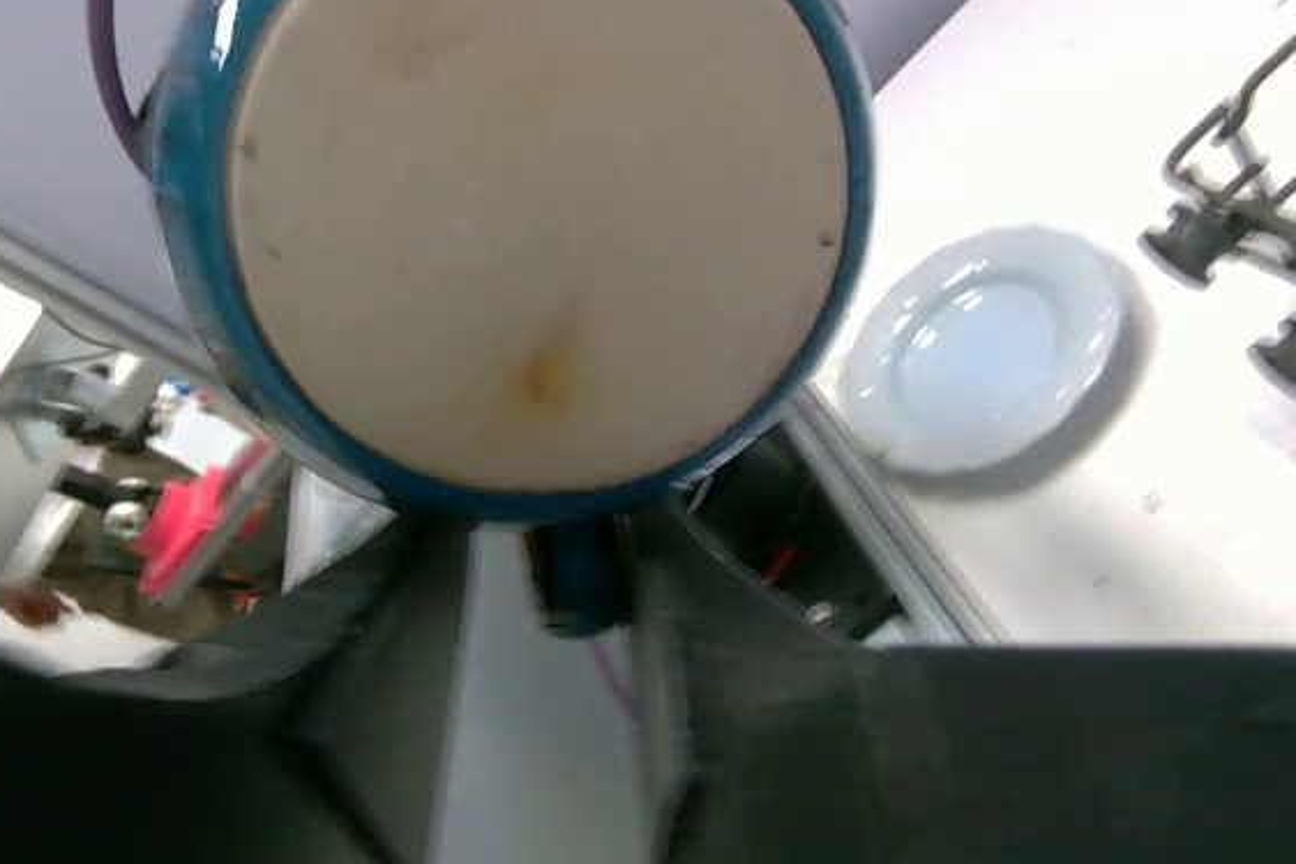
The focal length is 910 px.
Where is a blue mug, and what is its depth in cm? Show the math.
Pixel: (499, 144)
Endpoints: (151, 179), (870, 179)
Size in pixels = 870 - 151 = 719 px
Real size ≈ 7.9 cm
Depth = focal length * real size / size in pixels = 910 * 7.9 / 719 = 10.0 cm
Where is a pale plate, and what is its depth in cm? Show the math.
Pixel: (981, 351)
Endpoints: (863, 444), (1101, 259)
Size in pixels = sqrt((1101 - 863)^2 + (444 - 259)^2) = 301 px
Real size ≈ 14.7 cm
Depth = focal length * real size / size in pixels = 910 * 14.7 / 301 = 44.4 cm
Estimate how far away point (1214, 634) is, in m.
0.333
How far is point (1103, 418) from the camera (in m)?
0.410
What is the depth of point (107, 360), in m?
0.867
